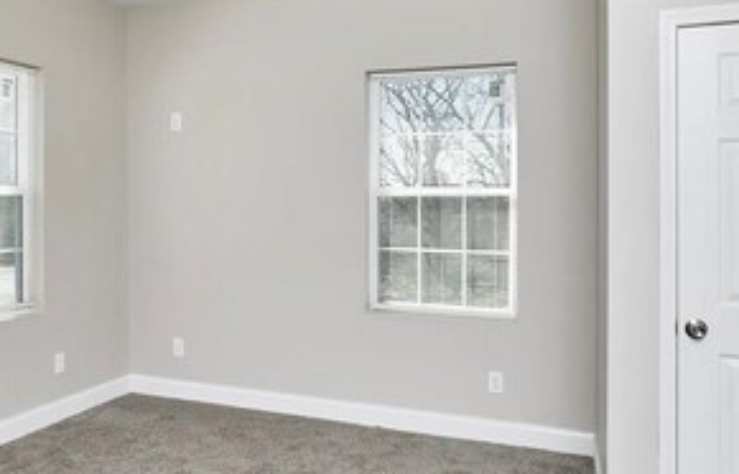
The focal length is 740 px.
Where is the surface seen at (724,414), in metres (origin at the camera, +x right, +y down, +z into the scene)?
(1.24, 0.62, 2.87)

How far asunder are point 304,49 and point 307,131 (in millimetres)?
511

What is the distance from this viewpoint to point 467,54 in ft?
14.1

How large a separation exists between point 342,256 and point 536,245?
3.69 ft

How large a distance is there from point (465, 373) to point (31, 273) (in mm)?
2586

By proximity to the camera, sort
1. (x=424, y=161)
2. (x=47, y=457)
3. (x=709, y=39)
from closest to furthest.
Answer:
(x=709, y=39) < (x=47, y=457) < (x=424, y=161)

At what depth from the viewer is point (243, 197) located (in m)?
4.73

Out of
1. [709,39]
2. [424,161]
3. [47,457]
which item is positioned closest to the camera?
[709,39]

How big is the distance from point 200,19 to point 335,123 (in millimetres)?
1187

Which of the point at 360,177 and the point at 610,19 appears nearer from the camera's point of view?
the point at 610,19

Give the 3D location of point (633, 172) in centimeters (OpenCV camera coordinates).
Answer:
(95, -25, 290)

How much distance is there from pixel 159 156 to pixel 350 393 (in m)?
2.00

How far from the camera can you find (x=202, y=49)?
4.76 m

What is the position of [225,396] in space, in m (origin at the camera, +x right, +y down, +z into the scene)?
(-0.96, 1.03, 4.81)

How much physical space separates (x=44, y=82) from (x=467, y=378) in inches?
118

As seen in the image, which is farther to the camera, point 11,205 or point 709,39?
point 11,205

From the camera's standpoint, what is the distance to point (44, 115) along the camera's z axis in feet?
13.6

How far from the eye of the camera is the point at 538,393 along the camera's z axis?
4.28 m

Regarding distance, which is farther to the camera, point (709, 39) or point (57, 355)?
point (57, 355)

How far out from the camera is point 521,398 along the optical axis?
14.1 feet

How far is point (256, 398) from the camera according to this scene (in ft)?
15.6

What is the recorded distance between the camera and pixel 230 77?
4.71 meters

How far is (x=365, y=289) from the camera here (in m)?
4.55
